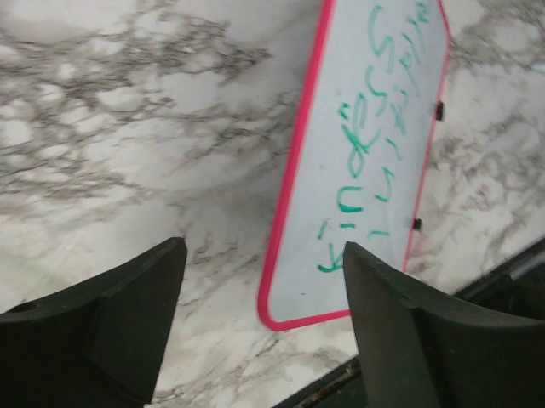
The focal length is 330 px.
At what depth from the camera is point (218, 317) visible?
0.35 m

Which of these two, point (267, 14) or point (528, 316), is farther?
point (528, 316)

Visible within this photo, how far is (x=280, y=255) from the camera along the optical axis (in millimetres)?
198

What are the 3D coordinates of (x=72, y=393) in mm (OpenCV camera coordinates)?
(-45, 41, 73)

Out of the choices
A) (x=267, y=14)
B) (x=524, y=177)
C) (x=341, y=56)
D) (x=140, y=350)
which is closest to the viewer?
(x=140, y=350)

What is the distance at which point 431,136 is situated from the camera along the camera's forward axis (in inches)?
16.50

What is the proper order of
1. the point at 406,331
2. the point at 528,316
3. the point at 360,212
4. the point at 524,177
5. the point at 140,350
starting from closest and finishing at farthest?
the point at 406,331
the point at 140,350
the point at 360,212
the point at 528,316
the point at 524,177

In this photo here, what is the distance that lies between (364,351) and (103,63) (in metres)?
0.32

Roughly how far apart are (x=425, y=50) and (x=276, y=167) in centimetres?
20.3

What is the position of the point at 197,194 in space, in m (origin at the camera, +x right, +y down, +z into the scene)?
(-0.078, -0.014, 0.340)

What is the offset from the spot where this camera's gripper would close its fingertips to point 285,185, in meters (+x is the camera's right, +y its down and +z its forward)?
(0.013, -0.032, 0.049)

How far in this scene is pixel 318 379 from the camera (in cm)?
40.2

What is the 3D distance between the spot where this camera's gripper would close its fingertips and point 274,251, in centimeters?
4.7

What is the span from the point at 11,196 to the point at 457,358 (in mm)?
342

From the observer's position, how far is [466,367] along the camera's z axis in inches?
2.22

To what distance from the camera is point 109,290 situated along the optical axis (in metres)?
0.09

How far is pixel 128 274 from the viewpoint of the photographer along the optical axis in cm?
9.9

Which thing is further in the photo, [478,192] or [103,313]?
[478,192]

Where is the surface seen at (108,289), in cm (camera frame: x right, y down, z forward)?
(-4.4, 2.2, 8.8)

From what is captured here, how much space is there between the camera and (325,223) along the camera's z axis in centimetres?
23.8

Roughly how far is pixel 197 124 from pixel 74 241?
0.16 meters

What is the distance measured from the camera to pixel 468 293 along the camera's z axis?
49.8 centimetres

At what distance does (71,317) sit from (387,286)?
7.9 cm

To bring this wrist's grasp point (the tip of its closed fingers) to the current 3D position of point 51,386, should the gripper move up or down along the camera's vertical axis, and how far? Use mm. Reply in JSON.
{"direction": "down", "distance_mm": 17}

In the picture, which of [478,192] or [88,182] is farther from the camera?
[478,192]

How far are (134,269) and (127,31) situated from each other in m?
0.29

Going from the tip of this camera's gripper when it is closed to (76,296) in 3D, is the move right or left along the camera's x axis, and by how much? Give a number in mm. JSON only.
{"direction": "left", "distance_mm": 43}
